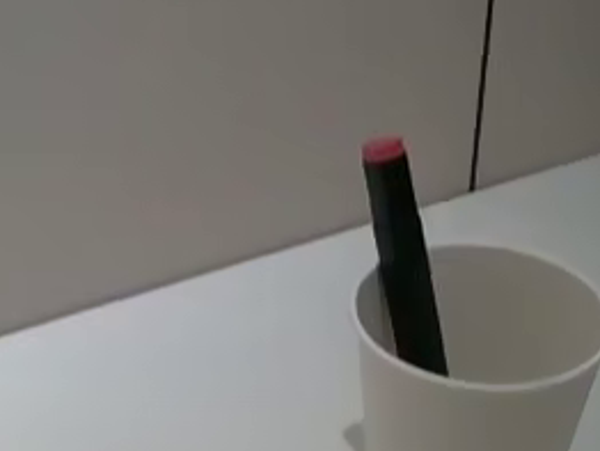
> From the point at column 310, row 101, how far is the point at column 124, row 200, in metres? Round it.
about 0.11 m
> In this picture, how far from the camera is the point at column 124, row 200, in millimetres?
about 430 mm
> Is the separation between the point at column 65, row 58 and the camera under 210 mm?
no
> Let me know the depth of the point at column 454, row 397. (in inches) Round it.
about 10 in
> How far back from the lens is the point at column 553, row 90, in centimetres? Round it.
about 55 cm
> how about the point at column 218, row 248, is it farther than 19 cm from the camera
yes
